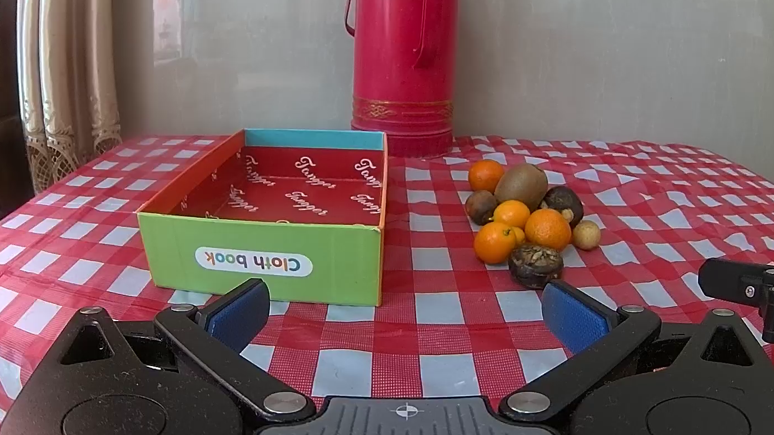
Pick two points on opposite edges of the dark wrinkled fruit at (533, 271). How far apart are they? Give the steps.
Physical size ≈ 3.1 cm
Edges: (530, 288), (539, 245)
Size in pixels = sqrt((539 - 530)^2 + (288 - 245)^2) = 44 px
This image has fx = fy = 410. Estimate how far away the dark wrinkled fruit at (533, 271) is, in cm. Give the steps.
Distance from the camera = focal length * physical size / size in pixels = 410 * 3.1 / 44 = 28.9 cm
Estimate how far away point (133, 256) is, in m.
0.277
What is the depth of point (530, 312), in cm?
25.3
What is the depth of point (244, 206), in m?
0.378
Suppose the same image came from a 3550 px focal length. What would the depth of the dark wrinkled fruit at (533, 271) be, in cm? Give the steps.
Distance from the camera = focal length * physical size / size in pixels = 3550 * 3.1 / 44 = 250.1 cm
